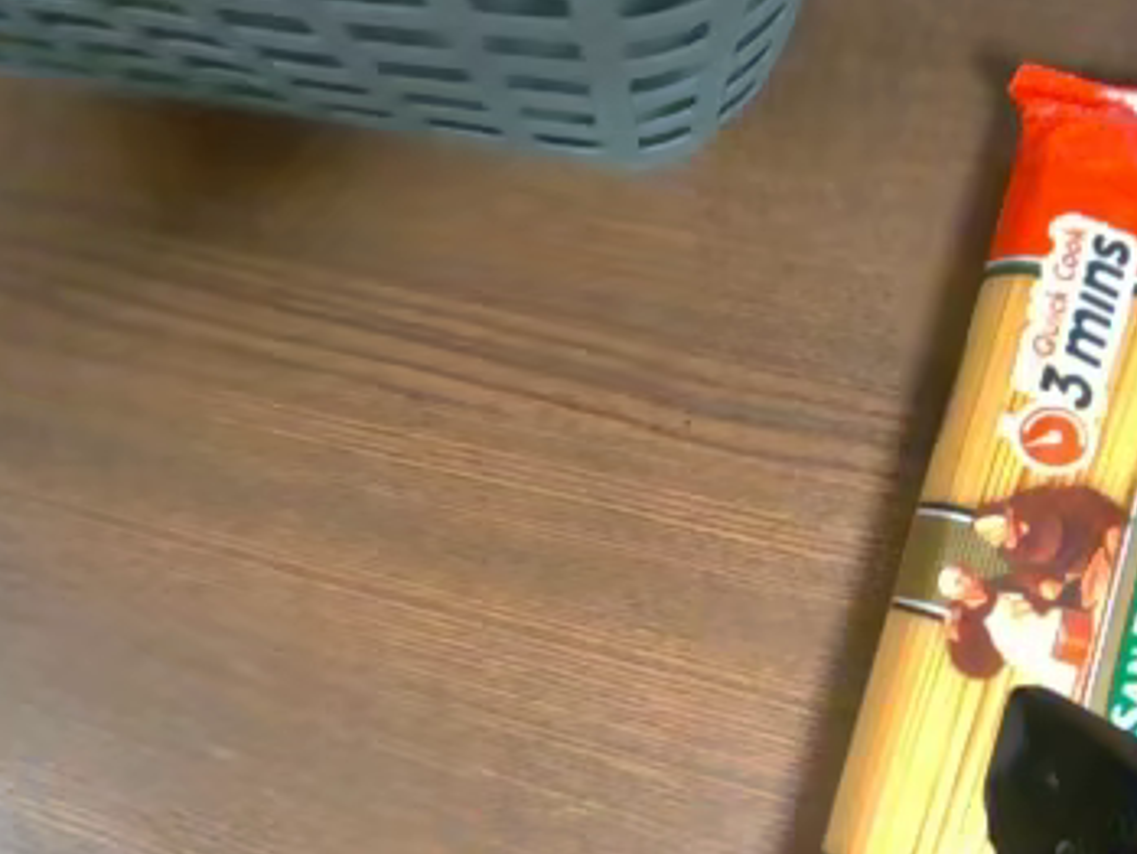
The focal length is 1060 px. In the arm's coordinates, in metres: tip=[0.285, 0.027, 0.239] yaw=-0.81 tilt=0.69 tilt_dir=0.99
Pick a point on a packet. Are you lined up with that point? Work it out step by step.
Packet: pixel (1079, 529)
Where the gripper would land, going straight down: (620, 652)
Error right in the picture ~ 0.127 m
Error up in the picture ~ 0.035 m
Picture right, in the arm's axes = (cos(yaw), sin(yaw)) = (cos(-0.81), sin(-0.81)) = (0.689, -0.724)
Picture up, in the arm's axes = (-sin(yaw), cos(yaw)) = (0.724, 0.689)
Move = error right * picture right + error up * picture up = 0.127 * (0.689, -0.724) + 0.035 * (0.724, 0.689) = (0.113, -0.068) m
Goal = tip + move = (0.285, 0.027) + (0.113, -0.068) = (0.398, -0.041) m
Distance to move = sqrt(0.113**2 + (-0.068)**2) = 0.132 m
Lined up (within 0.02 m)? 0.132 >= 0.02, so no
